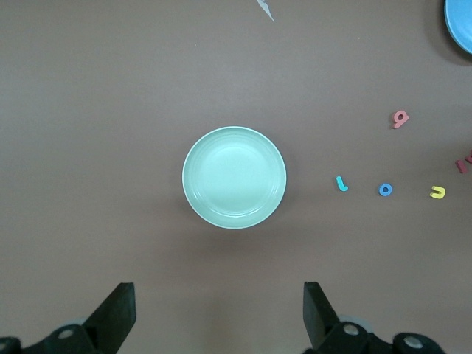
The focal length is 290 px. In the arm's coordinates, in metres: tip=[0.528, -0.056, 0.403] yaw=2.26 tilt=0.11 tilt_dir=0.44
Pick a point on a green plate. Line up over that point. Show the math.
Green plate: pixel (233, 173)
Going straight down, the gripper lands at: (238, 171)
Offset right in the image ≈ -0.011 m
Offset up in the image ≈ -0.004 m
Image right, in the arm's axes = (cos(yaw), sin(yaw)) = (cos(2.26), sin(2.26)) = (-0.636, 0.772)
Image up, in the arm's axes = (-sin(yaw), cos(yaw)) = (-0.772, -0.636)
Move = offset right * image right + offset up * image up = -0.011 * (-0.636, 0.772) + (-0.004) * (-0.772, -0.636) = (0.010, -0.006) m
New position = tip + move = (0.528, -0.056) + (0.010, -0.006) = (0.538, -0.062) m
Distance to move = sqrt(0.010^2 + (-0.006)^2) = 0.012 m
Lined up already (within 0.02 m)? 0.012 < 0.02, so yes
